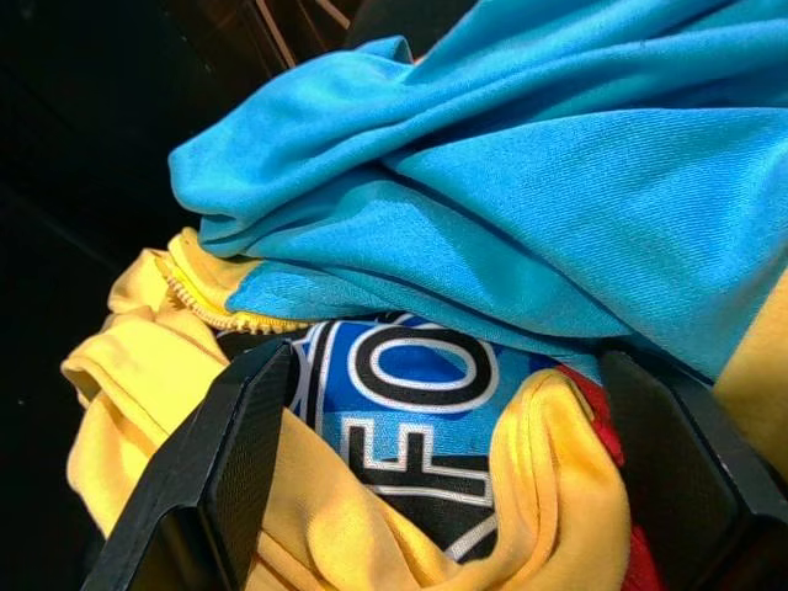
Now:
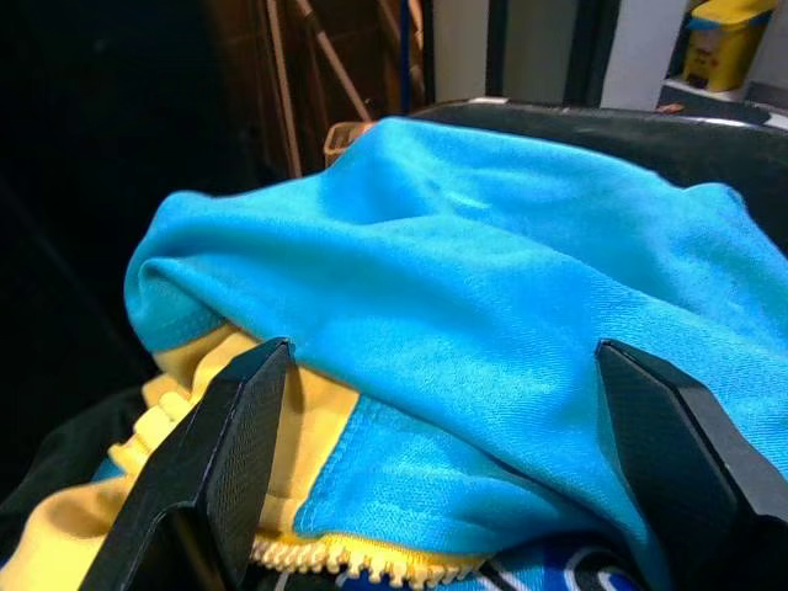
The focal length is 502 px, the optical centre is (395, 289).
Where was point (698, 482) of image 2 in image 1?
on the gripper
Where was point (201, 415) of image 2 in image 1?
on the gripper
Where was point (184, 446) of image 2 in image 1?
on the gripper
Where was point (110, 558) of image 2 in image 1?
on the gripper
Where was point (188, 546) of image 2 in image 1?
on the gripper
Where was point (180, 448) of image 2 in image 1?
on the gripper
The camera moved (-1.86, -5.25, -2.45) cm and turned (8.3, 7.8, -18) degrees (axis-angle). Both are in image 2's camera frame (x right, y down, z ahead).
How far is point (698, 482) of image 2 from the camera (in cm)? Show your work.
Match in image 1: it moves with the camera, so can't triangulate
Depth ~ 7.5 cm
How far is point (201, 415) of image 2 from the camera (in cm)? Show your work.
Match in image 1: it moves with the camera, so can't triangulate
Depth ~ 8.1 cm
